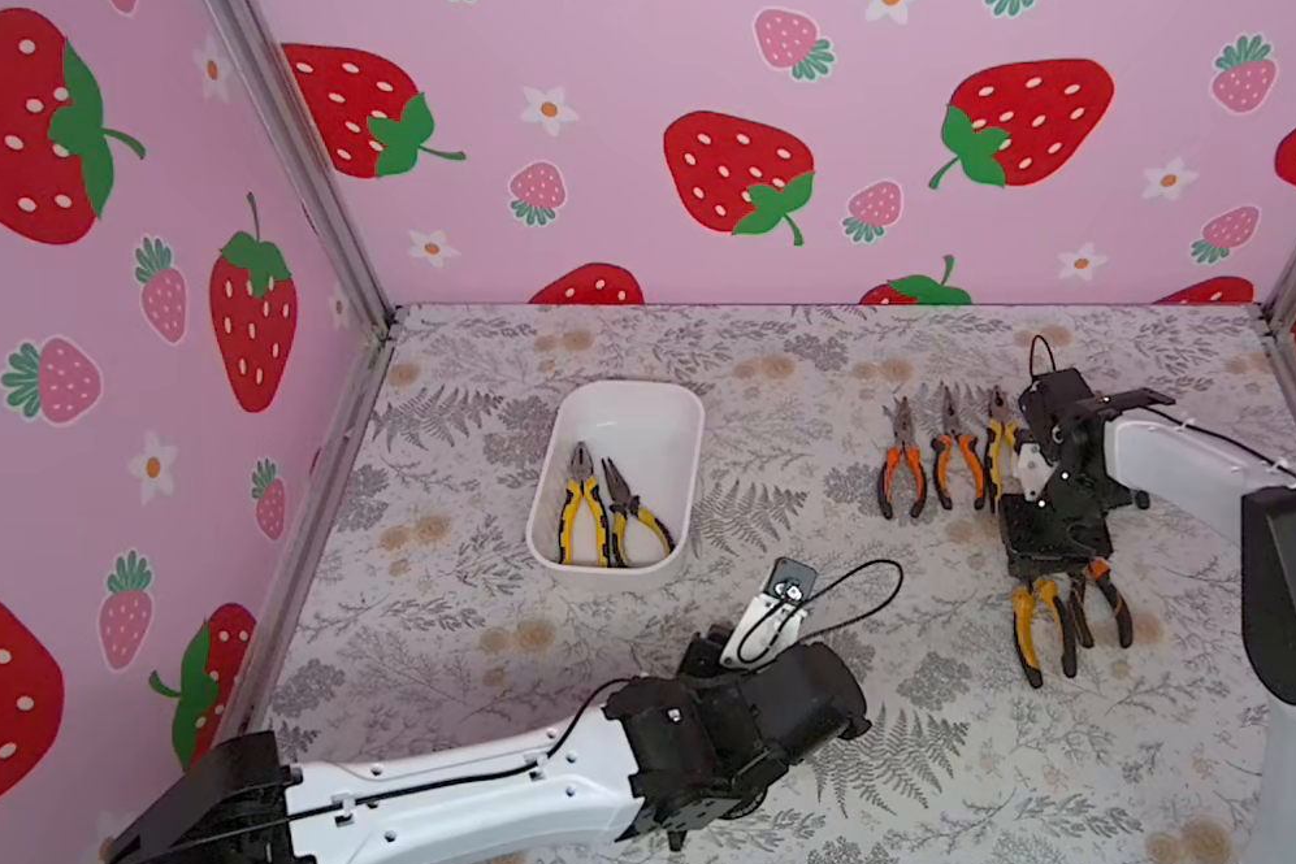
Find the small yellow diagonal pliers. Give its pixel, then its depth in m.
(627, 506), 1.034 m
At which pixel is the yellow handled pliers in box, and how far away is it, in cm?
(1000, 428), 109.6 cm
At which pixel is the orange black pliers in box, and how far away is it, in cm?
(941, 446), 108.8 cm
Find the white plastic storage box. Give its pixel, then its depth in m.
(653, 428), 1.096 m
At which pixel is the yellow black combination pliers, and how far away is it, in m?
(583, 480), 1.050 m
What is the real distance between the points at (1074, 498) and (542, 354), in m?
0.68
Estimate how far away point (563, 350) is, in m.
1.20
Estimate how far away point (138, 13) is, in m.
0.81
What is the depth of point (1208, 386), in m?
1.16
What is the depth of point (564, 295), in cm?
126.1
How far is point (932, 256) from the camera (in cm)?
120.8
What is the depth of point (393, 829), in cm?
45.5
